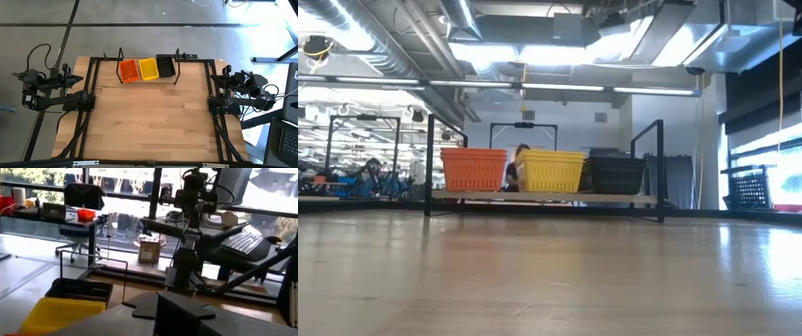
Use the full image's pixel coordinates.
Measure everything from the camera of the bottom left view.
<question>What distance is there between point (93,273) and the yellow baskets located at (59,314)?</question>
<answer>Roughly 1.4 feet in a straight line.</answer>
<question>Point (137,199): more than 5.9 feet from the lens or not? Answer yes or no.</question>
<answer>Yes</answer>
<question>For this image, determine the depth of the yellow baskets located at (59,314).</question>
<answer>That's 1.9 feet.</answer>
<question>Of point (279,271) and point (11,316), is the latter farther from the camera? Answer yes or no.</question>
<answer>Yes</answer>
